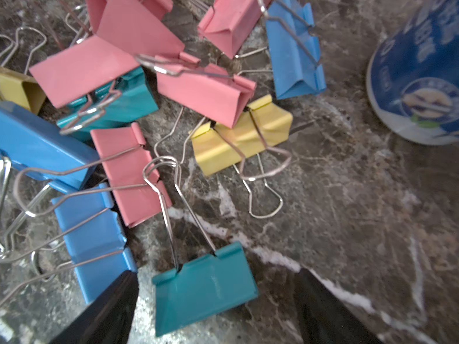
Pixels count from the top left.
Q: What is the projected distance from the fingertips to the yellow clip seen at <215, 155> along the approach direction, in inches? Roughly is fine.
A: About 1 in along the axis.
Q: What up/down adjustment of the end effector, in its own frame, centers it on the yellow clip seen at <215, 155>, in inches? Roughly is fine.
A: The gripper should go 2 in up.
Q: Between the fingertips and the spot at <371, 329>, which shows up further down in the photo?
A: The spot at <371, 329> is further down in the photo.
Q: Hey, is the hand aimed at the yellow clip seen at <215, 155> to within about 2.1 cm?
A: No
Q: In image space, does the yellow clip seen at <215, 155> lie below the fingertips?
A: No.
